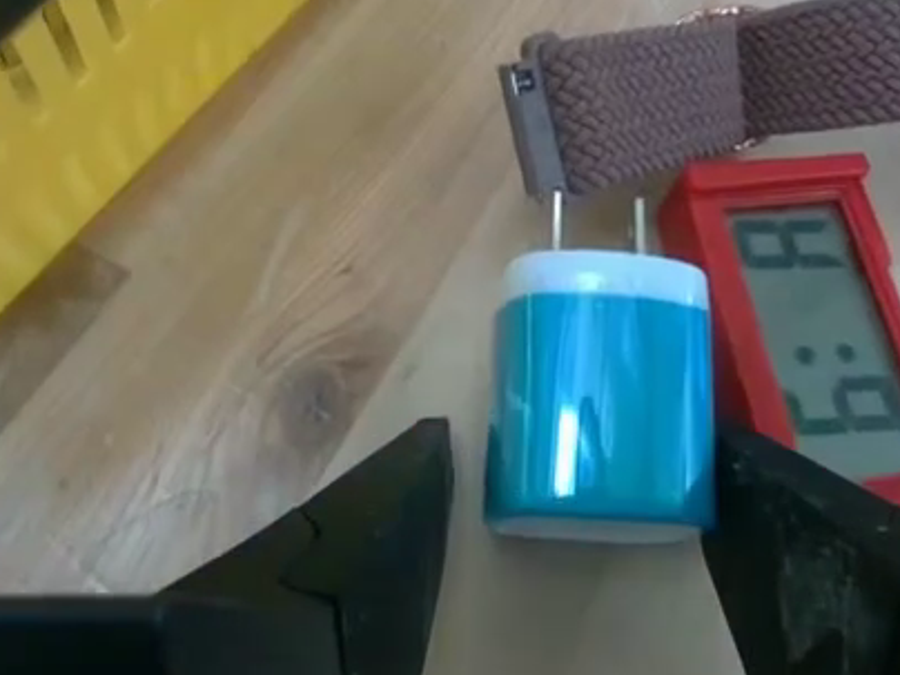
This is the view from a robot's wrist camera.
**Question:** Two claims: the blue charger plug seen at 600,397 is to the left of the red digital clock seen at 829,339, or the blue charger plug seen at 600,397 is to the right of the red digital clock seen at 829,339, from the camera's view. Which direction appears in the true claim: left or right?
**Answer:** left

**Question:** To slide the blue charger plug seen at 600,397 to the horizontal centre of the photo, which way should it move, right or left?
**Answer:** left

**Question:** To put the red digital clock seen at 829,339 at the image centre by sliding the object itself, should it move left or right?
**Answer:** left

